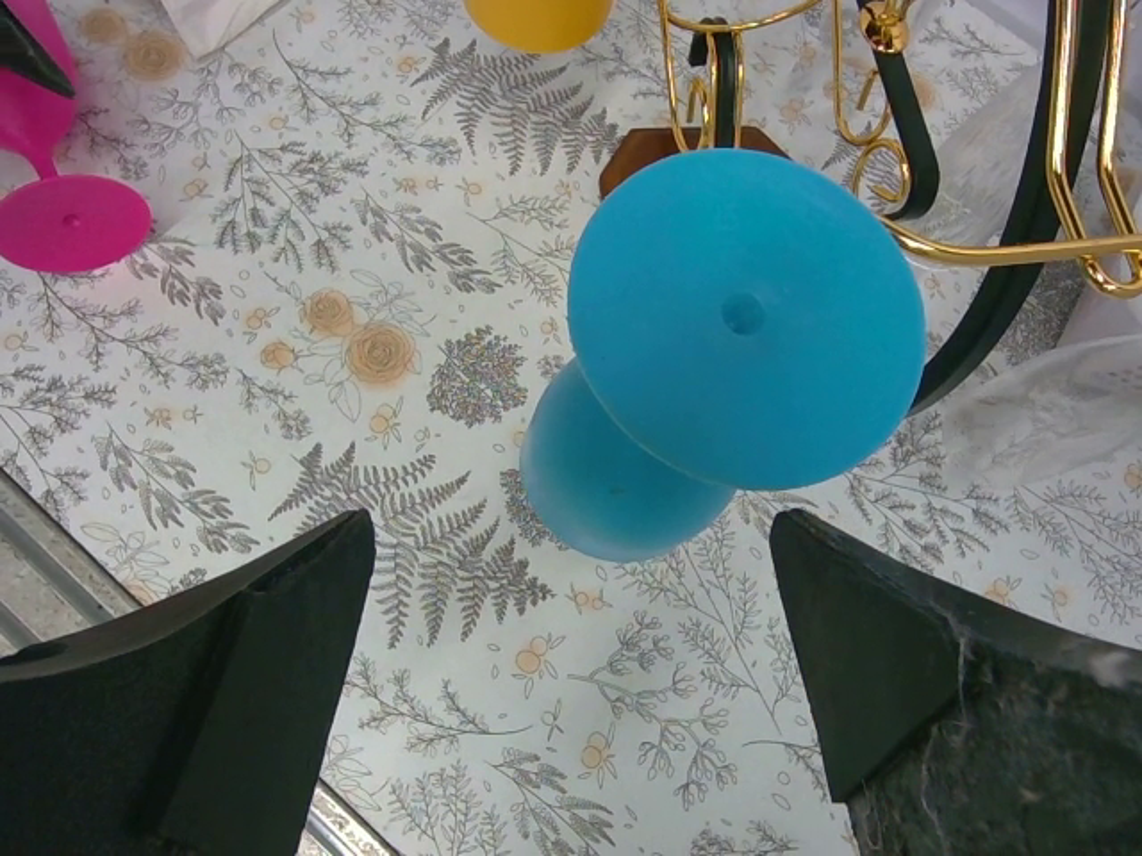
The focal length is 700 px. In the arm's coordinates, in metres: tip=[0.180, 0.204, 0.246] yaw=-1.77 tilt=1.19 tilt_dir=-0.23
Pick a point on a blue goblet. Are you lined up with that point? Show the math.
Blue goblet: at (746, 311)
Spot straight below the gripper: (540, 606)
Error right in the picture ≈ 0.034 m
Error up in the picture ≈ 0.040 m
Picture right, in the arm's axes = (cos(yaw), sin(yaw)) = (cos(-1.77), sin(-1.77)) = (-0.198, -0.980)
Picture up, in the arm's axes = (-sin(yaw), cos(yaw)) = (0.980, -0.198)
Move = error right × picture right + error up × picture up = 0.034 × (-0.198, -0.980) + 0.040 × (0.980, -0.198) = (0.032, -0.041) m
Goal = tip + move = (0.180, 0.204) + (0.032, -0.041) = (0.212, 0.163) m
Distance to move = √(0.032² + (-0.041)²) = 0.052 m
Lined up (within 0.02 m)? 0.052 ≥ 0.02, so no
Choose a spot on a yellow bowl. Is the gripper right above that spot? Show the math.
Yellow bowl: at (525, 25)
Spot straight below the gripper: (540, 606)
Error right in the picture ≈ -0.016 m
Error up in the picture ≈ 0.266 m
Picture right, in the arm's axes = (cos(yaw), sin(yaw)) = (cos(-1.77), sin(-1.77)) = (-0.198, -0.980)
Picture up, in the arm's axes = (-sin(yaw), cos(yaw)) = (0.980, -0.198)
Move = error right × picture right + error up × picture up = -0.016 × (-0.198, -0.980) + 0.266 × (0.980, -0.198) = (0.264, -0.037) m
Goal = tip + move = (0.180, 0.204) + (0.264, -0.037) = (0.444, 0.167) m
Distance to move = √(0.264² + (-0.037)²) = 0.267 m
Lined up (within 0.02 m)? 0.267 ≥ 0.02, so no
